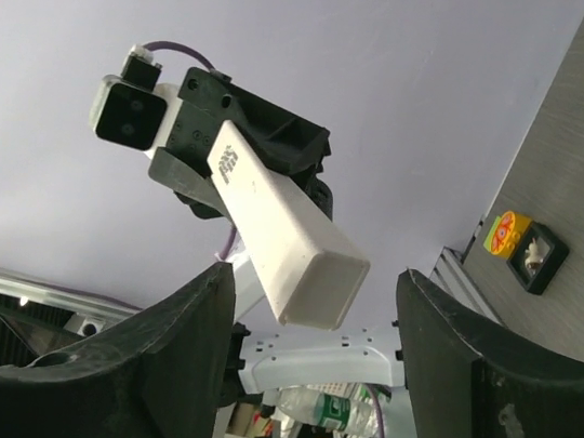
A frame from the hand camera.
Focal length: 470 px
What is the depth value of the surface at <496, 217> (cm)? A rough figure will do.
about 66 cm
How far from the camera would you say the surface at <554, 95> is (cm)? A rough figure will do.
about 65 cm
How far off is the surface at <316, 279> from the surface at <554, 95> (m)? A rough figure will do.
about 0.65 m
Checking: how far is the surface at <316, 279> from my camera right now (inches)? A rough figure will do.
about 6 in
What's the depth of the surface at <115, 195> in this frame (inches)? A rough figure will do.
about 32 in
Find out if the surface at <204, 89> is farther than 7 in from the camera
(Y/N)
Y
